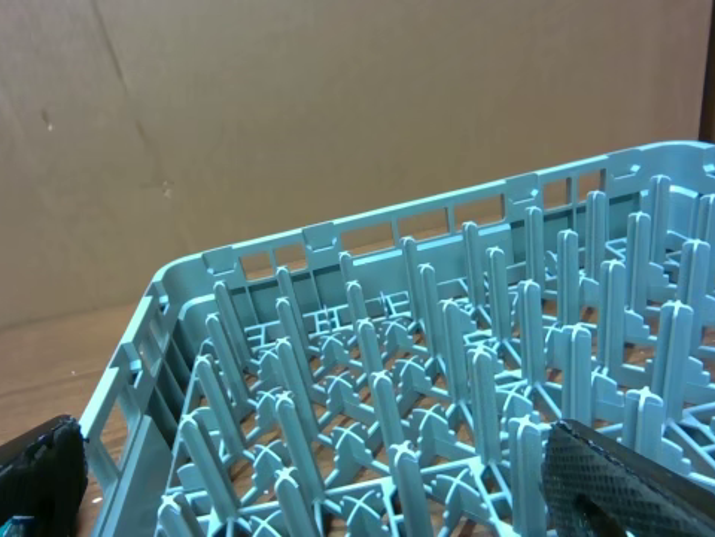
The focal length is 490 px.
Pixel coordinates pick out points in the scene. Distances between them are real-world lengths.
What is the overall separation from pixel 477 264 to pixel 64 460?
39.4cm

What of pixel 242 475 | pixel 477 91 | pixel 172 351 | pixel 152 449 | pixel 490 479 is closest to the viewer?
pixel 490 479

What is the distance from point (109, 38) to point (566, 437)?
571 millimetres

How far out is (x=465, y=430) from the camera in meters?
0.32

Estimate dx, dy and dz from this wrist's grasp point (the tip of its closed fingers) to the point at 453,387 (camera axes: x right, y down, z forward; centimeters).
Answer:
(7.1, 4.3, 23.0)

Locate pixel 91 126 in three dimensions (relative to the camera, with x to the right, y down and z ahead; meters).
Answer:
(-0.304, -0.163, 0.523)

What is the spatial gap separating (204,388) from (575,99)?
0.53m

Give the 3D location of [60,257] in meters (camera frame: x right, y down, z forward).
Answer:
(-0.380, -0.014, 0.583)

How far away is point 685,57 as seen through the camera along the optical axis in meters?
0.58

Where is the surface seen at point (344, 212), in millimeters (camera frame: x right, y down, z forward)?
(-17, -70, 606)

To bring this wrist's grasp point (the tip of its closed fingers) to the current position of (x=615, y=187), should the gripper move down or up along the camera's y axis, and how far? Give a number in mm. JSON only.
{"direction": "up", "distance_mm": 107}

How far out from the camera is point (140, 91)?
0.52m

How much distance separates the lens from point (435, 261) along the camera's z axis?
458mm

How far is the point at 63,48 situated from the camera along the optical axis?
19.15 inches

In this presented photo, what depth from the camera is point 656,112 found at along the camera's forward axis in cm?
60.0

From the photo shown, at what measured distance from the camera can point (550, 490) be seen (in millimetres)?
97

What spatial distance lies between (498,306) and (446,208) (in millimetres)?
105

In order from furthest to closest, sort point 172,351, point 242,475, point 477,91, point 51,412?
1. point 477,91
2. point 51,412
3. point 172,351
4. point 242,475

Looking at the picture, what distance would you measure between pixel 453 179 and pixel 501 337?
267 mm

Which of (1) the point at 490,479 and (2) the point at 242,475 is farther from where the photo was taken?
(2) the point at 242,475

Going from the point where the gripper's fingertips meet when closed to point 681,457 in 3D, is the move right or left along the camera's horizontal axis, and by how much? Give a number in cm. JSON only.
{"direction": "right", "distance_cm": 18.0}

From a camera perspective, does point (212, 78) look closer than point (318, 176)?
Yes

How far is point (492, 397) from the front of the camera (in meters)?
0.26

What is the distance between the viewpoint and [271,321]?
466 mm

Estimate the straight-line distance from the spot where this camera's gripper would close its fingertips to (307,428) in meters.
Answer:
0.24

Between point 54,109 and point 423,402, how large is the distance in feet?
1.64

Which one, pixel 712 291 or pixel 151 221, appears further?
pixel 151 221
